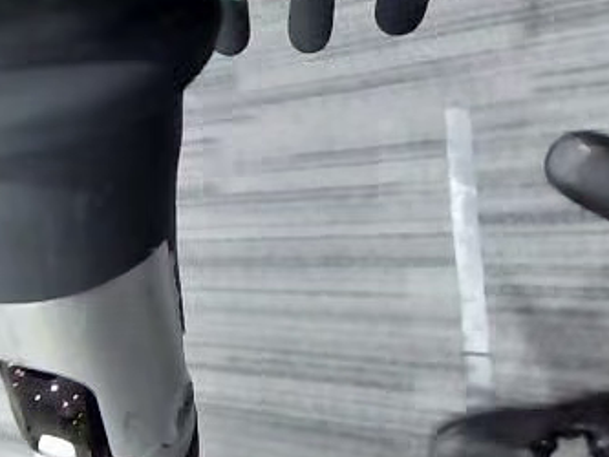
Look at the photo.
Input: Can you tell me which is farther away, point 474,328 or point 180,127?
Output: point 474,328
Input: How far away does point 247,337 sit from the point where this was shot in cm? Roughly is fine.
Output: 69
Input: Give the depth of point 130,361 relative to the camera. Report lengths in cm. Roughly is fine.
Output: 7
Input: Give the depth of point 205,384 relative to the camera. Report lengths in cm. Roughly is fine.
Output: 72
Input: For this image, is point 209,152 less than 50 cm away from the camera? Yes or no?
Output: No.
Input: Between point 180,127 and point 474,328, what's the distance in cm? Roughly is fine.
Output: 56
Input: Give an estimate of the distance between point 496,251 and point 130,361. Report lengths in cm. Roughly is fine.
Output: 55
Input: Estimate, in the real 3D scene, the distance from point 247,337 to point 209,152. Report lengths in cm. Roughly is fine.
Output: 24
